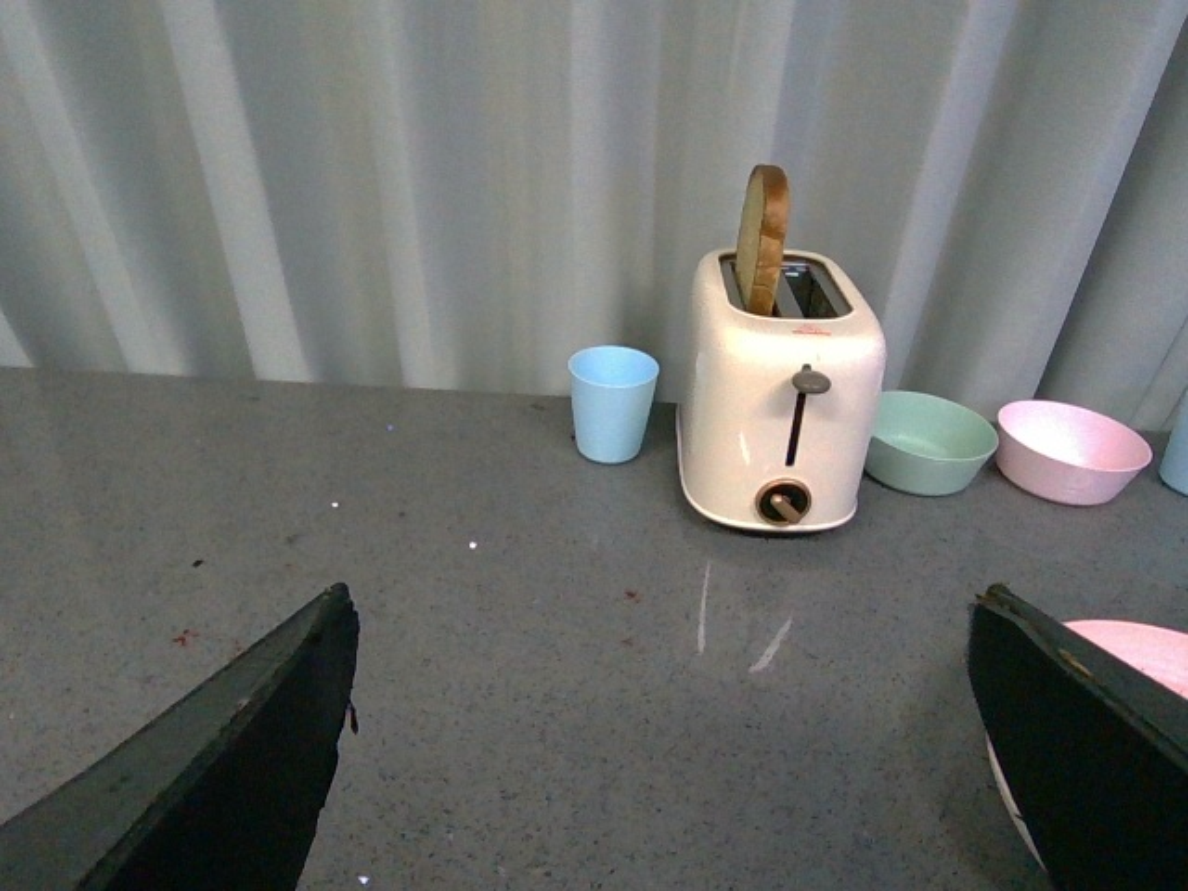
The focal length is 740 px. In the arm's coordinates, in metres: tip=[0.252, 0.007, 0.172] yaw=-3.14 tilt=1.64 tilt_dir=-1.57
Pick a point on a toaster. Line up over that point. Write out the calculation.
Toaster: at (776, 407)
Going straight down, the gripper lands: below the image
Offset right in the image ≈ 0.121 m
Offset up in the image ≈ 0.389 m
Image right, in the arm's axes = (cos(yaw), sin(yaw)) = (cos(-3.14), sin(-3.14)) = (-1.000, -0.002)
Image up, in the arm's axes = (-sin(yaw), cos(yaw)) = (0.002, -1.000)
Move = offset right × image right + offset up × image up = 0.121 × (-1.000, -0.002) + 0.389 × (0.002, -1.000) = (-0.120, -0.389) m
Goal = tip + move = (0.252, 0.007) + (-0.120, -0.389) = (0.132, -0.382) m
Distance to move = √((-0.120)² + (-0.389)²) = 0.407 m
Lined up before moving (within 0.02 m)? 0.407 ≥ 0.02, so no
